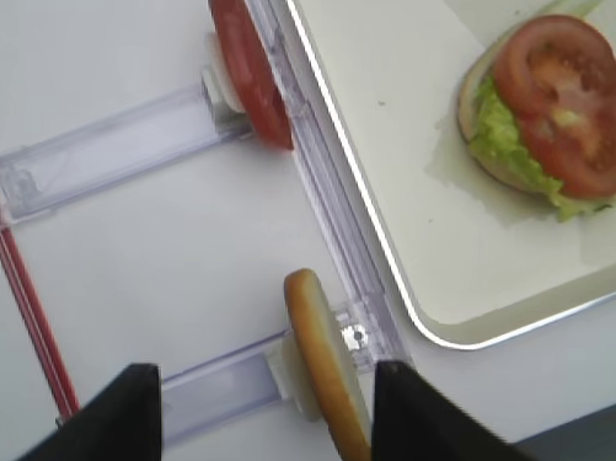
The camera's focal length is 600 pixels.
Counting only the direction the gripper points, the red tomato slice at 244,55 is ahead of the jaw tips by 17.2 centimeters.
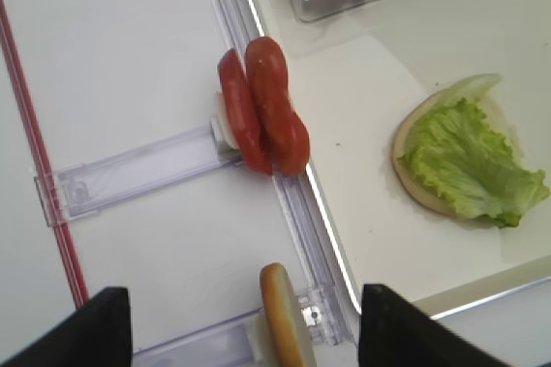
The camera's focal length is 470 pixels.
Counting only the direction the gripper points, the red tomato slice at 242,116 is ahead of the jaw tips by 19.1 centimeters.
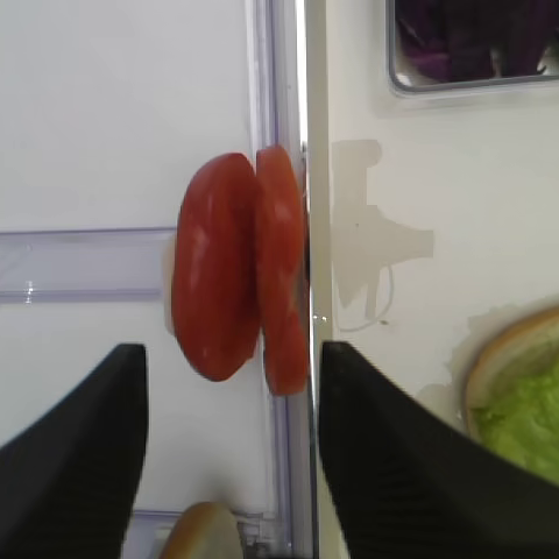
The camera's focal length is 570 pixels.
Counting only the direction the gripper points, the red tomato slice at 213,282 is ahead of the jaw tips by 7.5 centimeters.
